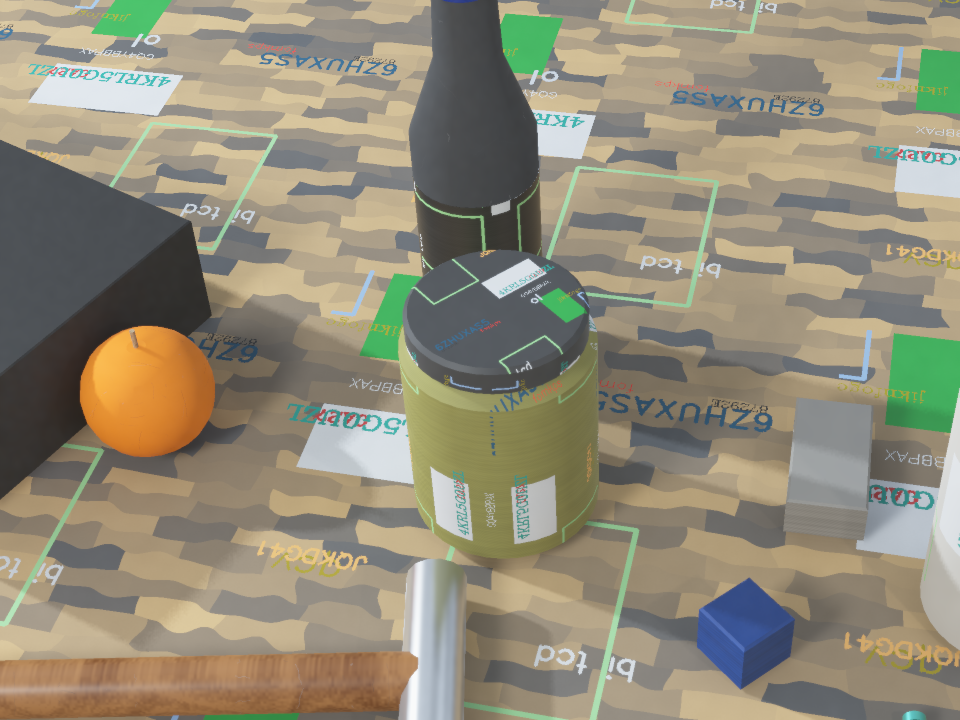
* **the point at x=491, y=22 z distance from camera:** 72.5 centimeters
* **the jar at x=501, y=402 z distance from camera:** 69.3 centimeters
* **the block at x=829, y=469 z distance from camera:** 76.4 centimeters
